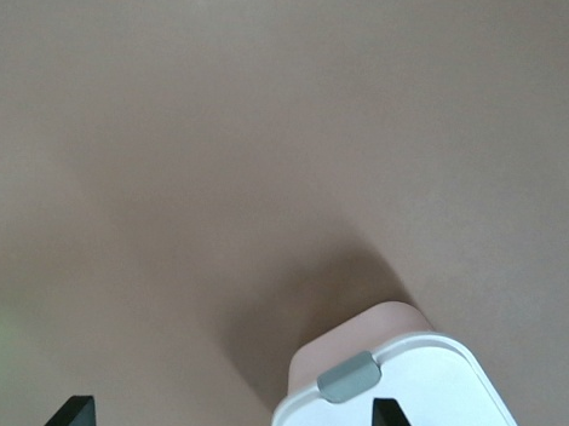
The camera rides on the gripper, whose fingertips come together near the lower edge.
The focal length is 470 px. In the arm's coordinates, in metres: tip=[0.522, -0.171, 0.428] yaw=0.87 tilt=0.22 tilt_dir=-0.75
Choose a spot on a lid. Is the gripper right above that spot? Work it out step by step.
Lid: pixel (459, 418)
Going straight down, the gripper lands at: (257, 187)
Gap right in the image ≈ 0.216 m
Gap up in the image ≈ -0.228 m
Image right, in the arm's axes = (cos(yaw), sin(yaw)) = (cos(0.87), sin(0.87)) = (0.645, 0.764)
Image up, in the arm's axes = (-sin(yaw), cos(yaw)) = (-0.764, 0.645)
Move = gap right · image right + gap up · image up = 0.216 · (0.645, 0.764) + (-0.228) · (-0.764, 0.645) = (0.314, 0.018) m
Target = tip + move = (0.522, -0.171) + (0.314, 0.018) = (0.836, -0.153) m
Length of the move = √(0.314² + 0.018²) = 0.315 m
Lined up (within 0.02 m)? 0.315 ≥ 0.02, so no
